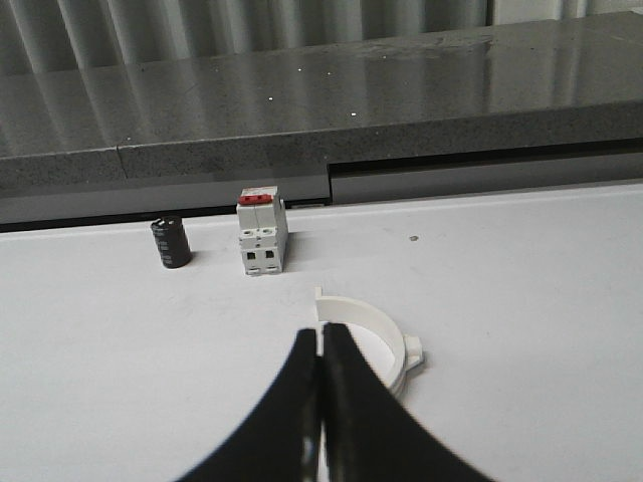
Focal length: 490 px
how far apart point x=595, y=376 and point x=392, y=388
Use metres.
0.135
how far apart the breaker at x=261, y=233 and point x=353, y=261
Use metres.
0.092
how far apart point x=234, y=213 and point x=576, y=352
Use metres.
0.397
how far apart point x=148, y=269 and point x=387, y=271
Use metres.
0.242
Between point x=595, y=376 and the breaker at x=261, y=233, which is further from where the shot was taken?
breaker at x=261, y=233
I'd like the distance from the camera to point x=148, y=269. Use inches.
19.9
